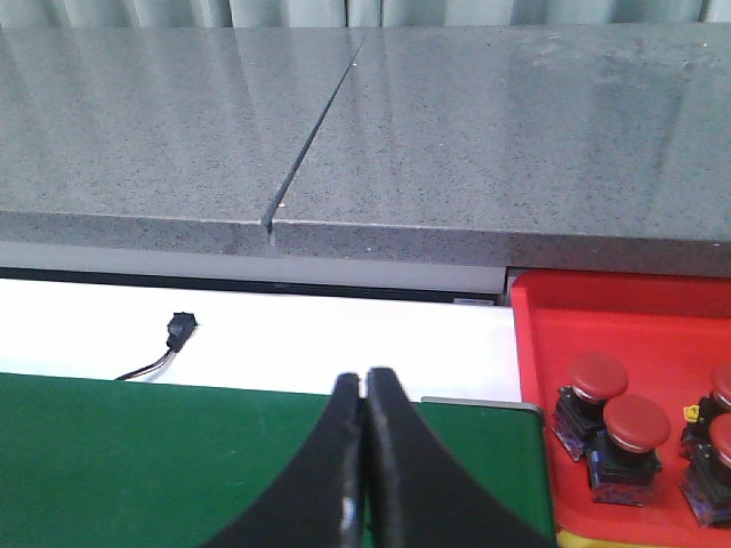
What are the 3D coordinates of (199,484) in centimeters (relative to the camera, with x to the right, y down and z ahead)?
(-9.7, 13.4, 33.9)

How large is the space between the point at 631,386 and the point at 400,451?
0.44 m

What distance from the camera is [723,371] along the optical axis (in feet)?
1.22

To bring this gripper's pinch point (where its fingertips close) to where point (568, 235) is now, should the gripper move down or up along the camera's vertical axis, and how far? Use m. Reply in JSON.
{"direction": "up", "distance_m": 0.053}

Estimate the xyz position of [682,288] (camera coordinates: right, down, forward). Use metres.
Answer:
(0.286, 0.024, 0.506)

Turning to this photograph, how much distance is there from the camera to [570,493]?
389 millimetres

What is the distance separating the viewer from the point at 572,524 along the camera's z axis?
0.34 meters

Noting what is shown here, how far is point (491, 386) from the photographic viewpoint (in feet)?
1.55

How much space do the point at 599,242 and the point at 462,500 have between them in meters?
0.45

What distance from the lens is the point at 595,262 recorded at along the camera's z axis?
1.609 ft

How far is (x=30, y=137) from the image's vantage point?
694 mm

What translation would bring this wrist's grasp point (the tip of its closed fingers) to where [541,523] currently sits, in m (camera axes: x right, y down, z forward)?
(0.096, 0.112, 0.194)

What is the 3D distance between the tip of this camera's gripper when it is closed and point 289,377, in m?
0.39

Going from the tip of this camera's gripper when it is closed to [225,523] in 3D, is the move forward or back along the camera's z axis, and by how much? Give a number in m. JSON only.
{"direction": "forward", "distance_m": 0.203}

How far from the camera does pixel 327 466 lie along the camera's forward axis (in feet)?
0.26

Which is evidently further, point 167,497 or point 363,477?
point 167,497

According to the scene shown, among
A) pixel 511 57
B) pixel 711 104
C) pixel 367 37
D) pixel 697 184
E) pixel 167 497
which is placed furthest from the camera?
pixel 367 37

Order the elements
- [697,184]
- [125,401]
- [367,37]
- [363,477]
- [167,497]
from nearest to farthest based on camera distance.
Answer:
[363,477] → [167,497] → [125,401] → [697,184] → [367,37]

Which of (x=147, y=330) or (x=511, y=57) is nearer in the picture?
(x=147, y=330)

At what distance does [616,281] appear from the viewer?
1.686ft

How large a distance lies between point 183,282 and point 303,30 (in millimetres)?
610

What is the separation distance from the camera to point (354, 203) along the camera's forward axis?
53.4 cm

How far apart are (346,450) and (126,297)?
0.56m

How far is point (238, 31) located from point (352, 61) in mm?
284

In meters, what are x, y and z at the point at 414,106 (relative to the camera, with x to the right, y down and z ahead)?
(0.067, -0.197, 0.721)

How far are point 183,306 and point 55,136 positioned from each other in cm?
30.0

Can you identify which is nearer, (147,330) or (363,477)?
(363,477)
